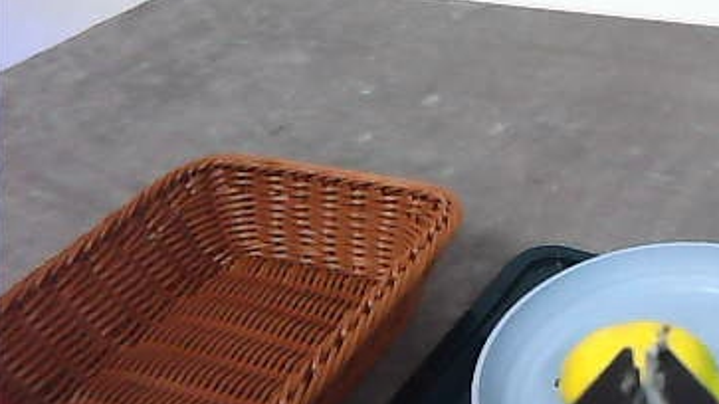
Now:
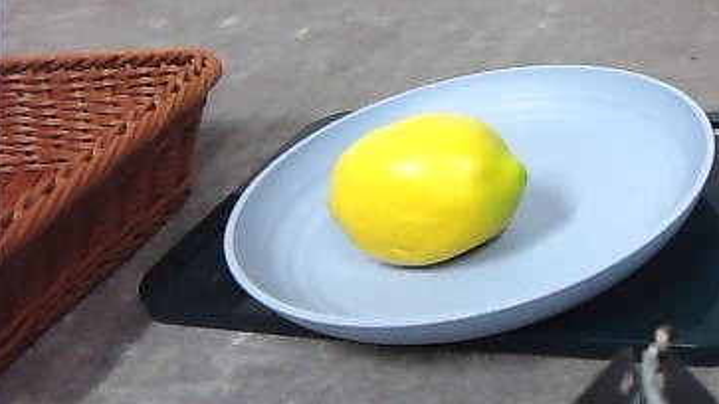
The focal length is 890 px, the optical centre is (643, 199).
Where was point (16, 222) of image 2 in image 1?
[317, 374]
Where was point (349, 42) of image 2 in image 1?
[542, 149]
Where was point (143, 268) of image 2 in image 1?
[385, 388]
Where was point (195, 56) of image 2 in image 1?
[441, 199]
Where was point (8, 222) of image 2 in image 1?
[311, 373]
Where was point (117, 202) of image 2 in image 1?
[376, 338]
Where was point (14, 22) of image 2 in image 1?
[234, 58]
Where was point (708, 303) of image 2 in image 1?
out of view
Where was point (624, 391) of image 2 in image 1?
on the gripper
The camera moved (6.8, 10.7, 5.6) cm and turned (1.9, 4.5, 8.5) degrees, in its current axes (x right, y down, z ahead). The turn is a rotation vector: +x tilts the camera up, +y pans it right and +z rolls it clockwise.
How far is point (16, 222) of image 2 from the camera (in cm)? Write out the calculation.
Same point in image 1: (317, 374)
Lens distortion: small
Corrected for the turn = (317, 374) rotated by (-1.9, -4.5, -8.5) degrees = (266, 464)
Disparity in x = 266 - 16 = 250 px
Pixels from centre = 266 - 643 = -377 px
Depth = (focal length · move right - pixels from centre · move ahead) / disparity = (890 · 6.8 - (-377) · 5.6) / 250 = (6052 - (-2111.2)) / 250 = 8163.2 / 250 = 32.7 cm
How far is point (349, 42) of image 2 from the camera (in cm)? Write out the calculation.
Same point in image 1: (542, 149)
Lens distortion: small
Corrected for the turn = (542, 149) rotated by (-1.9, -4.5, -8.5) degrees = (467, 199)
Disparity in y = 199 - 42 = 157 px
Pixels from centre = 199 - 199 = 0 px
Depth = (focal length · move down - pixels from centre · move ahead) / disparity = (890 · 10.7 - 0 · 5.6) / 157 = (9523 - 0) / 157 = 9523 / 157 = 60.7 cm
